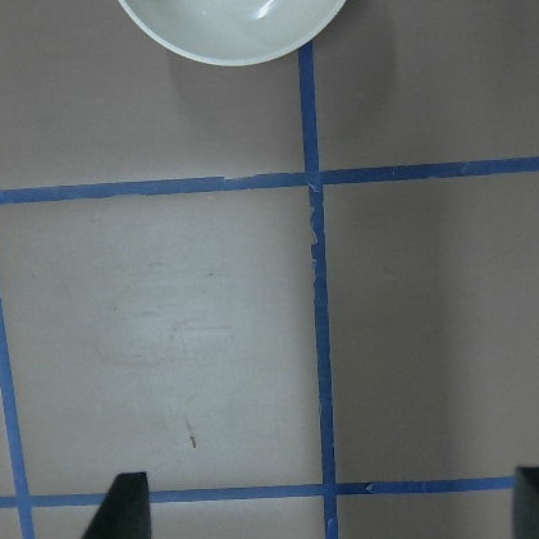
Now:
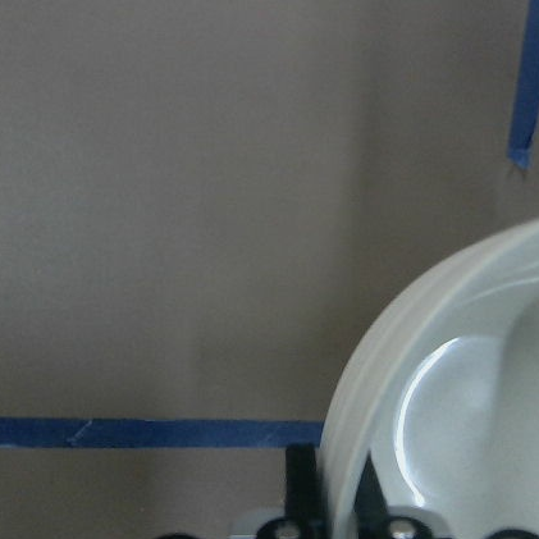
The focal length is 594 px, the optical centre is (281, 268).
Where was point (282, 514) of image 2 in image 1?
on the gripper
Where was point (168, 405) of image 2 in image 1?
[501, 154]
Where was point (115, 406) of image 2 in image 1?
[477, 156]
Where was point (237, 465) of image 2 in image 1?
[537, 182]
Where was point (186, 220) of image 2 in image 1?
[505, 61]
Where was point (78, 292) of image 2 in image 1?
[458, 102]
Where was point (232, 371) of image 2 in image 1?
[532, 134]
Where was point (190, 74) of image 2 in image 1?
out of view
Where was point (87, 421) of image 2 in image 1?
[465, 165]
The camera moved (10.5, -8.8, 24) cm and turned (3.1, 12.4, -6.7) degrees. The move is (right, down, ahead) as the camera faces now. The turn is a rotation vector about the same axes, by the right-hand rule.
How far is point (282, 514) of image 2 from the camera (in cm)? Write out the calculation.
In image 1: it moves with the camera, so can't triangulate
Estimated depth ≈ 12.2 cm
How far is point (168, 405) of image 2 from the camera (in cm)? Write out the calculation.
In image 1: (501, 154)
Lens distortion: small
Without the rotation = (501, 154) rotated by (-3.1, -12.4, 6.7) degrees = (372, 210)
Shift in x = 372 - 168 = 204 px
Pixels from centre = 372 - 281 = 91 px
Depth = (focal length · move right - pixels from centre · move ahead) / shift = (594 · 10.5 - 91 · 24) / 204 = (6237 - 2184) / 204 = 4053 / 204 = 19.9 cm
